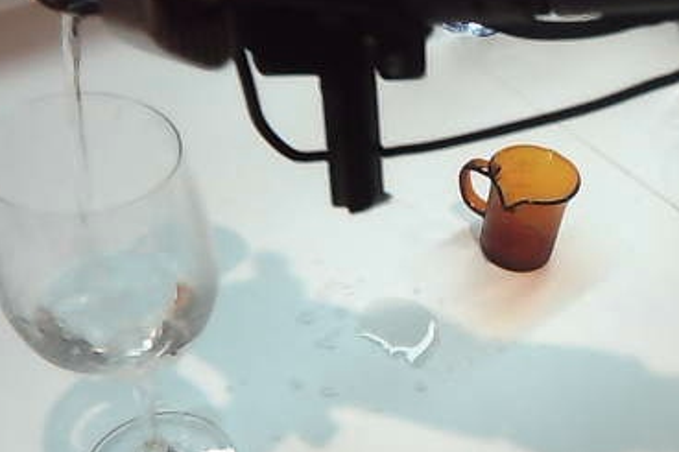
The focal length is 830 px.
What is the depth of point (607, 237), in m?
0.585
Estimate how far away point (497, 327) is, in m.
0.517
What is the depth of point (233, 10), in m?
0.203
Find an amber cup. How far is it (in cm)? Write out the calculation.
Position in the image: (536, 179)
Edges: (507, 147), (546, 260)
Apparent span = sqrt((546 - 507)^2 + (260 - 147)^2) = 120 px
Real span ≈ 7.7 cm
Distance = focal length * real span / apparent span = 830 * 7.7 / 120 = 53.3 cm
